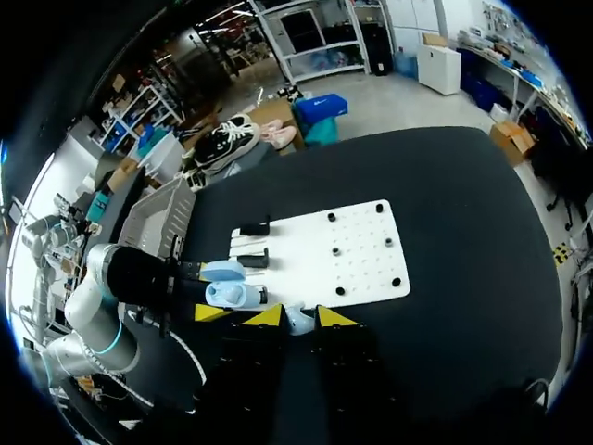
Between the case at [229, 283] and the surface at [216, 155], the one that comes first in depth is the case at [229, 283].
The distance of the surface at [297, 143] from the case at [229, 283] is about 111.3 centimeters.
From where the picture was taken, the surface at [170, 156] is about 135.5 centimeters away.
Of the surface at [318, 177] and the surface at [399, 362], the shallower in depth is the surface at [399, 362].
